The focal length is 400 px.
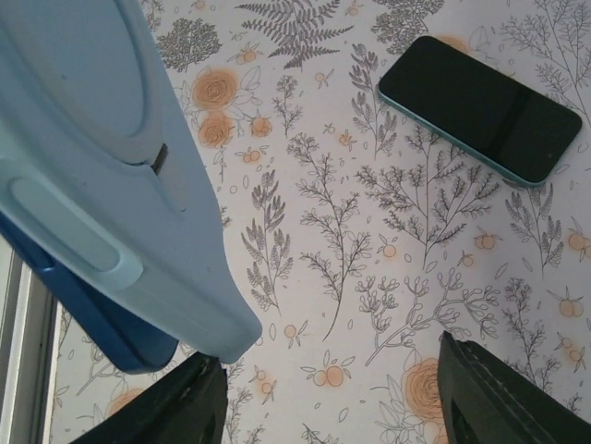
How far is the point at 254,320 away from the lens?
0.097 meters

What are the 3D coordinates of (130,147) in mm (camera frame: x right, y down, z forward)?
(-35, -16, 88)

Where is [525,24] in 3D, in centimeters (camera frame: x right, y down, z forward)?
(19.3, -16.5, 31.4)

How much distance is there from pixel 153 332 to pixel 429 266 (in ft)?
0.707

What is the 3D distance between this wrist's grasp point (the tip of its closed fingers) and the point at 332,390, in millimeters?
182

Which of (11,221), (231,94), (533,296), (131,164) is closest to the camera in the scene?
(11,221)

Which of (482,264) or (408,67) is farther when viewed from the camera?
(408,67)

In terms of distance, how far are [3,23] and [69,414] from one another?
30.0 centimetres

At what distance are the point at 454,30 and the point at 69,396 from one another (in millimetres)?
409

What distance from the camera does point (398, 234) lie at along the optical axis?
0.924 ft

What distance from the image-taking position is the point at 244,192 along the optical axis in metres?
0.314

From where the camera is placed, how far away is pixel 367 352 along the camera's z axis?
0.859ft

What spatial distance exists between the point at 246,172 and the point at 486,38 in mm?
228

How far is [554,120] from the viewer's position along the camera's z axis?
0.903ft

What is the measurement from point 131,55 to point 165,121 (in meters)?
0.018

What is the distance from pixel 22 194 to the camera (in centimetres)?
6.1

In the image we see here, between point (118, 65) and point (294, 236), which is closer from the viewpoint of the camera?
point (118, 65)

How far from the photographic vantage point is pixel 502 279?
0.259 meters

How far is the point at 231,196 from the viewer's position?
1.032 feet

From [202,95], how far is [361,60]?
138mm

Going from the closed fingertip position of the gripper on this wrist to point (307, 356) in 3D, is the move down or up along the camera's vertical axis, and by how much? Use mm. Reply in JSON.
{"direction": "down", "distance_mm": 56}

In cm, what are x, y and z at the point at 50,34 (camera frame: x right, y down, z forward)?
(-4.2, -3.2, 7.2)

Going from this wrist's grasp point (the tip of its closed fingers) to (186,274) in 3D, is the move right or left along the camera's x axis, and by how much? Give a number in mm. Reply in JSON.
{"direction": "left", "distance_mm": 32}

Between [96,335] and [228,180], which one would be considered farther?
[228,180]

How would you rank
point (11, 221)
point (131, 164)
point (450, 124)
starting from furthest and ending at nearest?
point (450, 124) → point (131, 164) → point (11, 221)

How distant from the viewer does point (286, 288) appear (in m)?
0.285

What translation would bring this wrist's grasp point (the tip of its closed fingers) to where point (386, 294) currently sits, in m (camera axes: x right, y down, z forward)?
(0.053, 0.016, 0.177)
